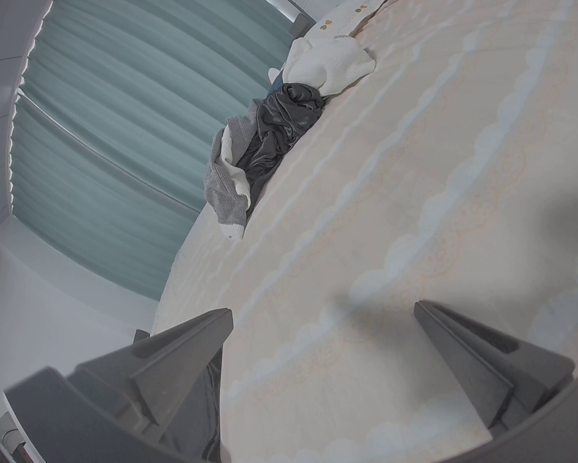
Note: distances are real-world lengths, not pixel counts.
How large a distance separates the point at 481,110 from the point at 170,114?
5.708 feet

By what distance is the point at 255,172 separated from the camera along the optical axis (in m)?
0.355

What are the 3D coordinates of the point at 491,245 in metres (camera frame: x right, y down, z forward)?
(0.085, 0.008, 0.058)

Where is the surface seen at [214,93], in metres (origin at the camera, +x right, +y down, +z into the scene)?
(-0.574, -0.974, 1.216)

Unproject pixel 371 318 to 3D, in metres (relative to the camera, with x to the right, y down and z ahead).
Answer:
(0.043, 0.048, 0.097)

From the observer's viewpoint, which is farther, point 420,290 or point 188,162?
point 188,162

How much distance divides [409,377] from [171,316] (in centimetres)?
79.8

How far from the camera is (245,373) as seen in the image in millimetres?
167

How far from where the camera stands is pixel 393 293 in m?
0.092

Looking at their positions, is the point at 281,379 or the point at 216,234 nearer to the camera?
the point at 281,379

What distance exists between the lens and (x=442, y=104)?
0.340ft

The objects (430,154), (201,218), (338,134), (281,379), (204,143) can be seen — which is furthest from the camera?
(204,143)

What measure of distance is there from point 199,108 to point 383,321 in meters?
1.667

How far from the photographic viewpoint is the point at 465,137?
0.082 metres

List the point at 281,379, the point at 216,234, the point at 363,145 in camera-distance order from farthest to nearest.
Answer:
1. the point at 216,234
2. the point at 363,145
3. the point at 281,379

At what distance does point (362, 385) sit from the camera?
83mm

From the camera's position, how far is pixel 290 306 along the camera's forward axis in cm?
15.8

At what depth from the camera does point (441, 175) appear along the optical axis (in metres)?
0.091

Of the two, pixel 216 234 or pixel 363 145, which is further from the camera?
pixel 216 234

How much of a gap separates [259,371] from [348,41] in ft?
1.385

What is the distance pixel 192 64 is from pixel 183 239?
155.4cm

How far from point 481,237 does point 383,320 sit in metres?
0.062

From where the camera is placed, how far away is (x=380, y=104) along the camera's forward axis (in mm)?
170
